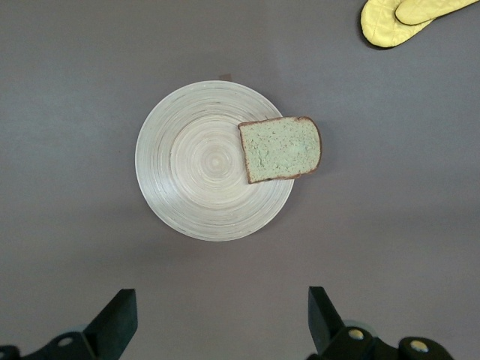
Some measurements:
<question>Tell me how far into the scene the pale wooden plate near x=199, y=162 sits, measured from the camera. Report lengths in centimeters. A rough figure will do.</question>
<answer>About 57 cm.</answer>
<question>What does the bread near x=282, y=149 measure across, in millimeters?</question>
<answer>About 141 mm.</answer>
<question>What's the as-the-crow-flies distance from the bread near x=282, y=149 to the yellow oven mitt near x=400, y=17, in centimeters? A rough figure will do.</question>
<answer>The distance is about 31 cm.</answer>
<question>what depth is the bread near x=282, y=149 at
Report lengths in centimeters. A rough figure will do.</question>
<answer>Around 52 cm.</answer>
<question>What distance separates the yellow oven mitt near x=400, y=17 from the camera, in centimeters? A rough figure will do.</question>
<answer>About 51 cm from the camera.</answer>
